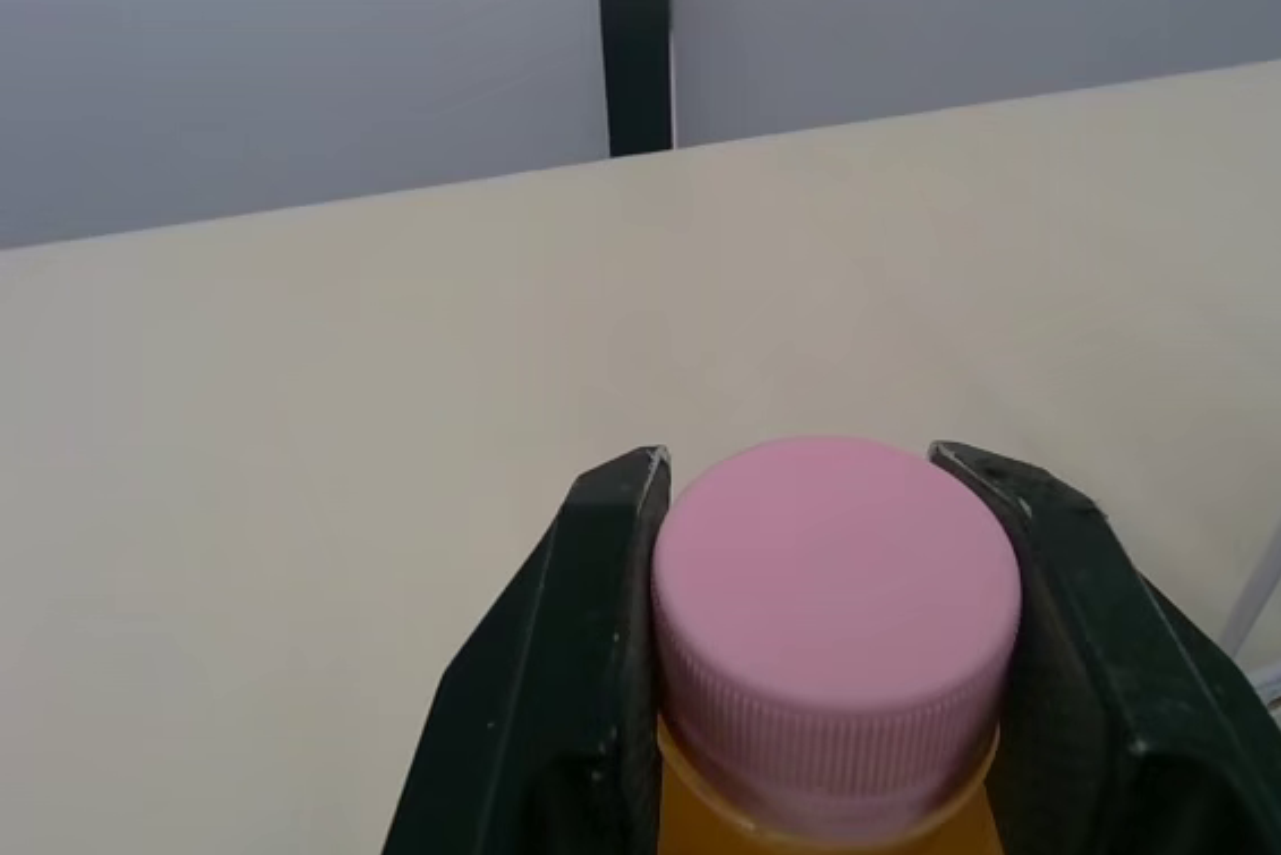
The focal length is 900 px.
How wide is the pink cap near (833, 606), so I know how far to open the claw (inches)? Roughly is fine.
My estimate is 1 inch.
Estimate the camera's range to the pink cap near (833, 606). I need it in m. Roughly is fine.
Approximately 0.07 metres.
